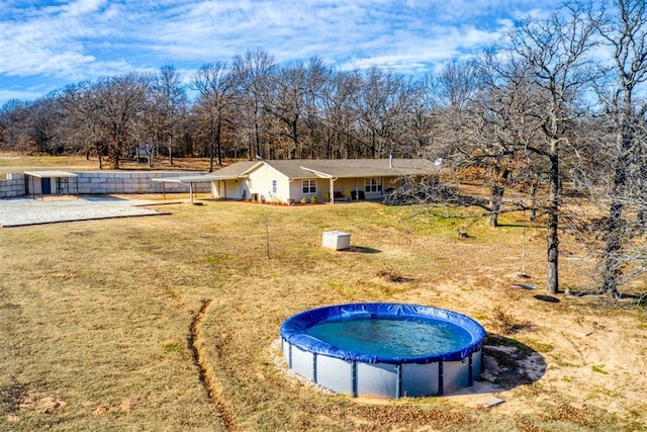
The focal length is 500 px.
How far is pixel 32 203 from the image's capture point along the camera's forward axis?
3541 cm

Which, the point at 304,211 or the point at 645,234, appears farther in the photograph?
the point at 304,211

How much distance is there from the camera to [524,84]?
22.1 m

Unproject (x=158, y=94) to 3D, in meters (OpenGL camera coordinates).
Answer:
(-20.88, 15.33, -63.44)

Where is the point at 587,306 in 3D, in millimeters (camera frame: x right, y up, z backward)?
(8231, -2801, -15633)

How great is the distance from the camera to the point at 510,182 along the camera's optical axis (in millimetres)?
17031

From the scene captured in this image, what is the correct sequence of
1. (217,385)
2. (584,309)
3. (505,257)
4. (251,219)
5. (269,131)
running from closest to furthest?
(217,385) → (584,309) → (505,257) → (251,219) → (269,131)

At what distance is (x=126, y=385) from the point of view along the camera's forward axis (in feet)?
32.9

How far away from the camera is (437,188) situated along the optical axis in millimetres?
16328

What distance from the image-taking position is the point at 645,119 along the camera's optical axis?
1516 centimetres

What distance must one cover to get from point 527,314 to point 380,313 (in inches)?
177

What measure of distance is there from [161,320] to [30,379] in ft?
13.2

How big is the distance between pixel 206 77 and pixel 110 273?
44.0 metres

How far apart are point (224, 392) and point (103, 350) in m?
3.67

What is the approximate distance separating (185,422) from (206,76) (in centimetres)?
5396

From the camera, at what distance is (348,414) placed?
9.20m

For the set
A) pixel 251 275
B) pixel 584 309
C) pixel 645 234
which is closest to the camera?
pixel 645 234

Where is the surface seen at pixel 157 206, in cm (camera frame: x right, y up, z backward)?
(-1149, 63, -3469)

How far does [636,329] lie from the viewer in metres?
13.6

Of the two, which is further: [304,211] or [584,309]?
[304,211]

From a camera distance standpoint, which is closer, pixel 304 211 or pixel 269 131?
pixel 304 211

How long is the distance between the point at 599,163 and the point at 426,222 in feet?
43.1

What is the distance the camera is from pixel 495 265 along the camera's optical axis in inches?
821
